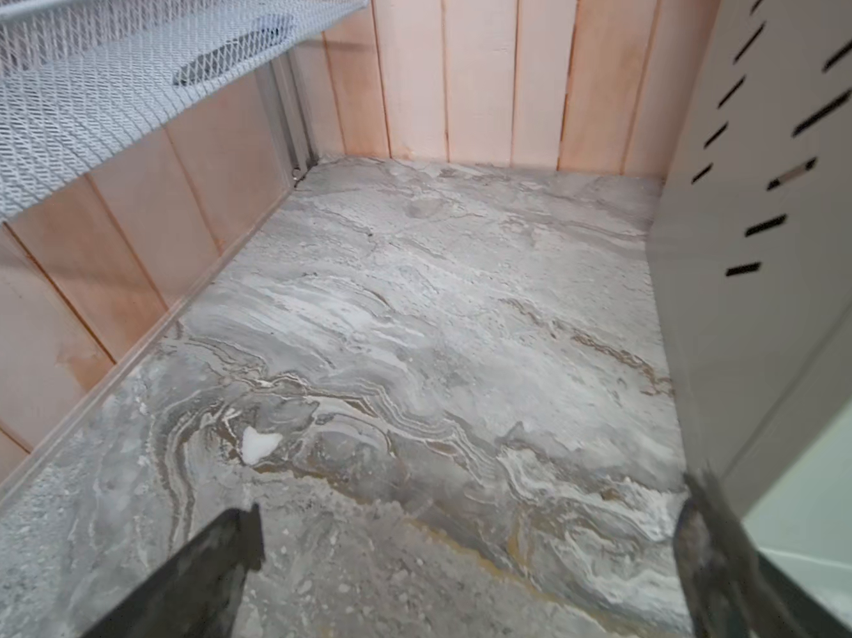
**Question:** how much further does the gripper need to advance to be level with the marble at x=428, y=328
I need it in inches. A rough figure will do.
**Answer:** 7

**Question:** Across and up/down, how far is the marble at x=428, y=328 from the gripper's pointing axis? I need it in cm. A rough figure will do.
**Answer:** left 2; down 6

